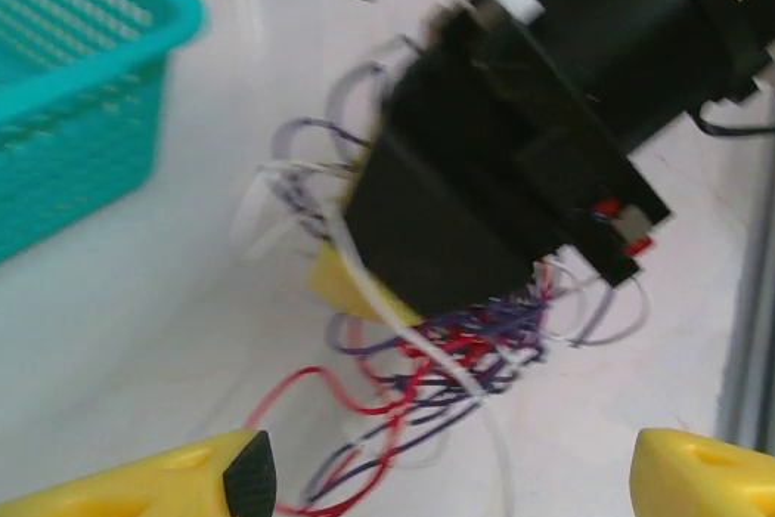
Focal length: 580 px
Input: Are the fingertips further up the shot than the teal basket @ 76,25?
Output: no
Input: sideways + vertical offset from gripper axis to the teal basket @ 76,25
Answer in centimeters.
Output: left: 21.4 centimeters, up: 4.1 centimeters
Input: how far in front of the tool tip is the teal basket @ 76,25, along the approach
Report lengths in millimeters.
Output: 281 millimeters
